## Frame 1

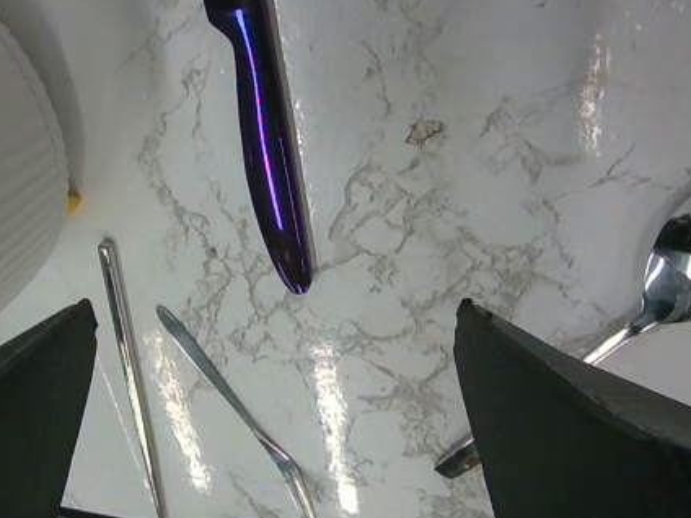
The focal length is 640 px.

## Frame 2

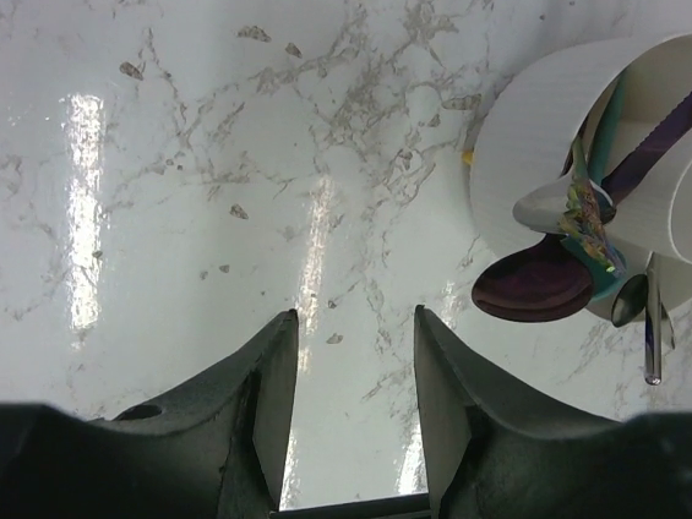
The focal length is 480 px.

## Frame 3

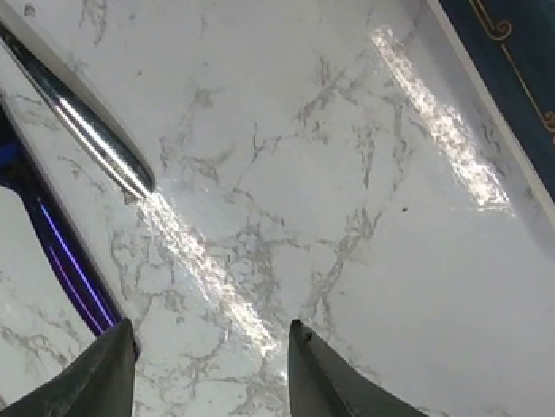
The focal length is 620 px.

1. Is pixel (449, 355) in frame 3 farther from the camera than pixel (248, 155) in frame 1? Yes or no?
yes
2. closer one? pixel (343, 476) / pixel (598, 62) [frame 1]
pixel (598, 62)
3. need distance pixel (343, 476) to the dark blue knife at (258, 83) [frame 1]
18.6 centimeters
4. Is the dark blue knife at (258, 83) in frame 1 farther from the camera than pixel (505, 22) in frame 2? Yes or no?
no
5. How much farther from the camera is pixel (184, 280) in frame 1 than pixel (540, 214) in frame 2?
7.7 centimeters
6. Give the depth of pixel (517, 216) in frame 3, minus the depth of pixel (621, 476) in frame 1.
17.9 centimeters
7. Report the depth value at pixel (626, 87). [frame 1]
18.6 centimeters
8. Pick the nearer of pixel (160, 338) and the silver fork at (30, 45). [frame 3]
the silver fork at (30, 45)
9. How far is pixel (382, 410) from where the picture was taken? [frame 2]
34.5 centimeters
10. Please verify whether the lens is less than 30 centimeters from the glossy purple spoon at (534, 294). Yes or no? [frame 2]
yes
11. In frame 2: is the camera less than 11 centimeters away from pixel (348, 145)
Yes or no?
no
